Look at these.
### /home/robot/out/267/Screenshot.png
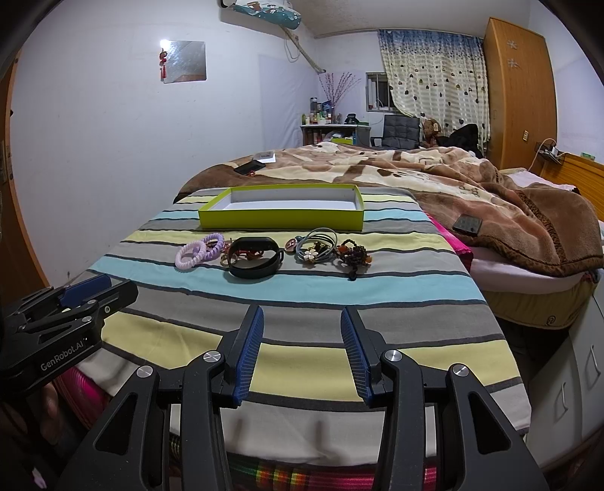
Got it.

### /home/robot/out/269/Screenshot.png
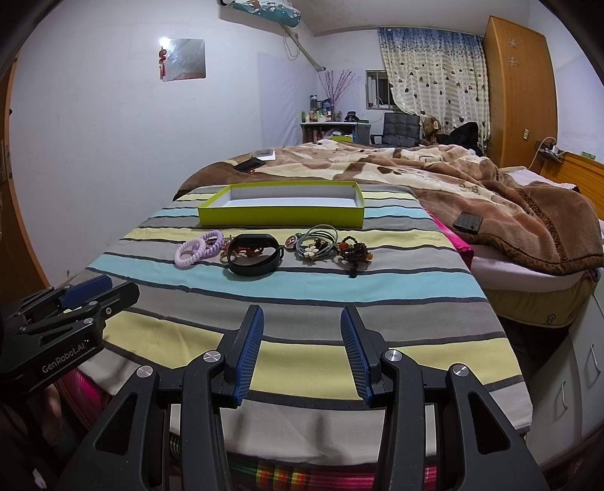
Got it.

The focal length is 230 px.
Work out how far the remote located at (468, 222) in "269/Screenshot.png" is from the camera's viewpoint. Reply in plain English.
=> Around 53.1 centimeters.
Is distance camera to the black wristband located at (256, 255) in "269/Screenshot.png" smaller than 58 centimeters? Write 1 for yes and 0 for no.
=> 1
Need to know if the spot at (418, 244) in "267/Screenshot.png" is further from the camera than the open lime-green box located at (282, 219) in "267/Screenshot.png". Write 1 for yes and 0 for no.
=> 0
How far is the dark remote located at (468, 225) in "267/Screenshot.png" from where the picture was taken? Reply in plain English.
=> Close to 52.8 centimeters.
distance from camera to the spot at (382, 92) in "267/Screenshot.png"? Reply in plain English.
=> The depth is 219.0 centimeters.
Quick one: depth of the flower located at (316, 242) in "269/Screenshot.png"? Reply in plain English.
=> Roughly 28.1 centimeters.
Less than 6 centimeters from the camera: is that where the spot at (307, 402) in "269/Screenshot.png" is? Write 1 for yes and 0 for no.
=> 0
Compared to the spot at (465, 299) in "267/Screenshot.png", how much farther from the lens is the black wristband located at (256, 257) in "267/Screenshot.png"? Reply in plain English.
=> 9.6 centimeters.
